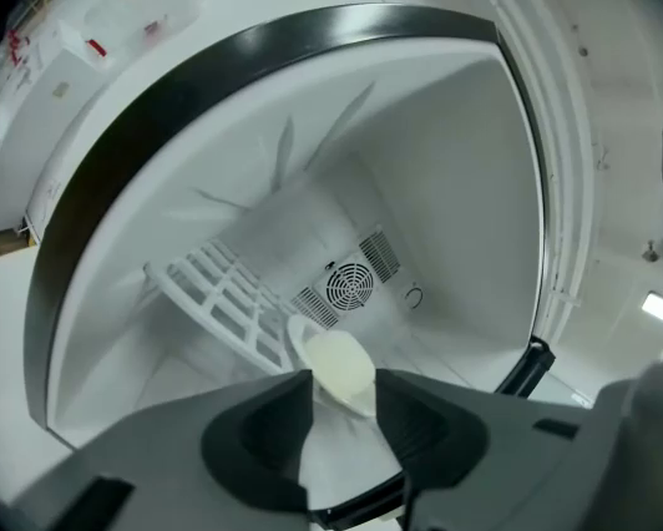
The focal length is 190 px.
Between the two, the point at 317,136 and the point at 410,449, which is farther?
the point at 317,136

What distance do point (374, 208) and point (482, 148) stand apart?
174 mm

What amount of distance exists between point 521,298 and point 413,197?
189mm

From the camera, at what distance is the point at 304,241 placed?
261 millimetres

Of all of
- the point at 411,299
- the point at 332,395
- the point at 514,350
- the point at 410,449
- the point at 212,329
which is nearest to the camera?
the point at 410,449

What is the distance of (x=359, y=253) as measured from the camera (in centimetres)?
28.9

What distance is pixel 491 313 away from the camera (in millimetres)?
225

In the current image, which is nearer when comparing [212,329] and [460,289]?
[212,329]

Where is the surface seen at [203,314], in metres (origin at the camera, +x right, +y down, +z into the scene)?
(-0.069, 0.025, 0.089)

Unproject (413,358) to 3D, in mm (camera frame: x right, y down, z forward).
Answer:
(149, 172, 304)

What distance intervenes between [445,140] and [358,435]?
42.0 centimetres

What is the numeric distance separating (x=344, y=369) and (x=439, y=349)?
23.3 centimetres

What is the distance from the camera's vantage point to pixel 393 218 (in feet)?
0.951

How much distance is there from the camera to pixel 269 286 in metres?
0.265

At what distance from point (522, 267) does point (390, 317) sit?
244 millimetres

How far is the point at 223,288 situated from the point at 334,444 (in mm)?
329

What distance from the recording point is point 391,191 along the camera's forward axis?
0.254 m

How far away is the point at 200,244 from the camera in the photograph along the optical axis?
12.9 cm

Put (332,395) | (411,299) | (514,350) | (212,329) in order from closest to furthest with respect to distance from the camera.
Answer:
(212,329) < (332,395) < (514,350) < (411,299)

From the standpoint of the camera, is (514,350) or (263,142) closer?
(263,142)

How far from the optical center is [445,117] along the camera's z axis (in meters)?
0.118

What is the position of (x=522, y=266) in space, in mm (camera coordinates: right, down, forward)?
(196, -3, 139)

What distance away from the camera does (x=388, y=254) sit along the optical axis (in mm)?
306
